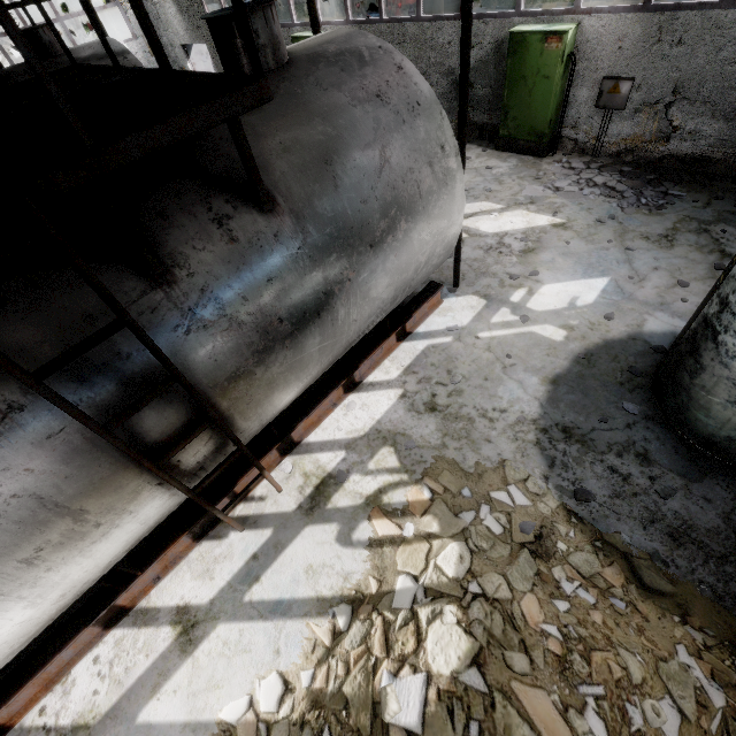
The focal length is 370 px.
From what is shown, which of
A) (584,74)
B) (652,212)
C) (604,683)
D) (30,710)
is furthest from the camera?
(584,74)

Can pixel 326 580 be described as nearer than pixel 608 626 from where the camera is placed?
No

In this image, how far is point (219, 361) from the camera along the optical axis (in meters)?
3.20

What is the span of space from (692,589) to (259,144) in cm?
587

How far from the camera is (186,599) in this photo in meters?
4.19

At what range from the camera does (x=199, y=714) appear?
11.6 feet

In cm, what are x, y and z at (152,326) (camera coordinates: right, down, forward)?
(-166, -32, 284)

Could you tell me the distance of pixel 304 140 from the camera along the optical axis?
139 inches

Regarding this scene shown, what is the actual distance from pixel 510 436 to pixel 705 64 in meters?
8.34

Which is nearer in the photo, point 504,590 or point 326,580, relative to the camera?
point 504,590

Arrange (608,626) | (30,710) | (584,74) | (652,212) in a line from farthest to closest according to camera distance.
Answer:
(584,74) → (652,212) → (30,710) → (608,626)

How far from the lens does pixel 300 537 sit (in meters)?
4.43

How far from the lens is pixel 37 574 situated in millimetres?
2779

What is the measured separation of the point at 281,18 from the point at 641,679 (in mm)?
46525

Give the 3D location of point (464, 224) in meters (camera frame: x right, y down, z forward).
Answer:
(2.11, -3.15, 8.09)

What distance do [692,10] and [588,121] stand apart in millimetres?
2263

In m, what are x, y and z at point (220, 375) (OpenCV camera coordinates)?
(-1.31, 0.07, 3.25)

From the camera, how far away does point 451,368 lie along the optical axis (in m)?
5.68

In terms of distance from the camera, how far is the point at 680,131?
7816 mm

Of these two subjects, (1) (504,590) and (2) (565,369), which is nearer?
(1) (504,590)

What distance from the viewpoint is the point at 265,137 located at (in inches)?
133

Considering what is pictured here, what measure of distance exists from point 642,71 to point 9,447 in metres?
11.7

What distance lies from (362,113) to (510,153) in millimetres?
7829
